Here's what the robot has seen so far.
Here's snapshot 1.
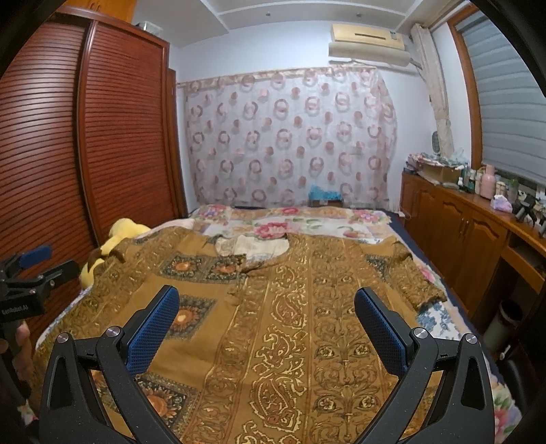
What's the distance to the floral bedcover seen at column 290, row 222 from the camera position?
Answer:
~135.0 cm
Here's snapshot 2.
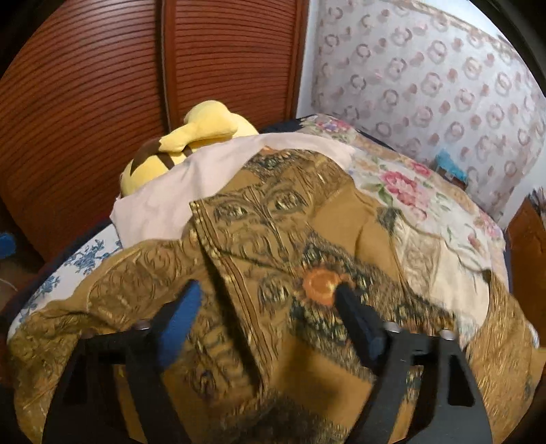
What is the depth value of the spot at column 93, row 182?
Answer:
~51.4 cm
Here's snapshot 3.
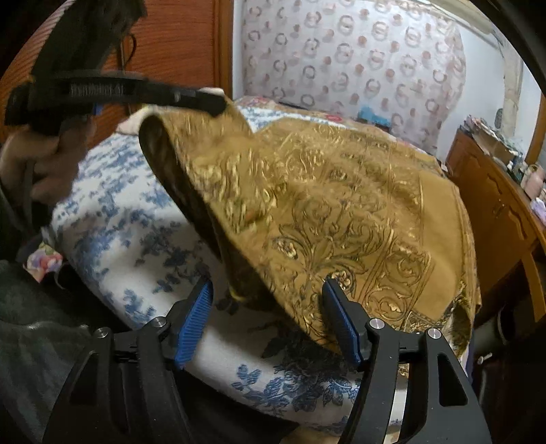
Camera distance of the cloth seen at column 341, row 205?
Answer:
~14.6 cm
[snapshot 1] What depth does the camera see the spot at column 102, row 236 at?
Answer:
~77.8 cm
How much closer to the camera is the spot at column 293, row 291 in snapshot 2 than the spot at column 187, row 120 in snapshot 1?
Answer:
188.8 cm
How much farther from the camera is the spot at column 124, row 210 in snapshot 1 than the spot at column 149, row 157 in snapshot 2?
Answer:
54.3 cm
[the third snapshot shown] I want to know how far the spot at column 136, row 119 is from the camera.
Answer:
~38.9 cm
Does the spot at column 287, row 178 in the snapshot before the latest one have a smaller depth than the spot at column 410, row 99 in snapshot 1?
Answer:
Yes
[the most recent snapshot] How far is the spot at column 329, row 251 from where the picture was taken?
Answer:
~13.6 cm
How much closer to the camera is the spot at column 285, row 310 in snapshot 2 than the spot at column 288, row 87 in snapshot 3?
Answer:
170.8 cm
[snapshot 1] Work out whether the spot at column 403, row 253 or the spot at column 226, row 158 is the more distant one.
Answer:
The spot at column 226, row 158
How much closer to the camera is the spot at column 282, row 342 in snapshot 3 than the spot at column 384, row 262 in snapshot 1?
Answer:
23.2 cm
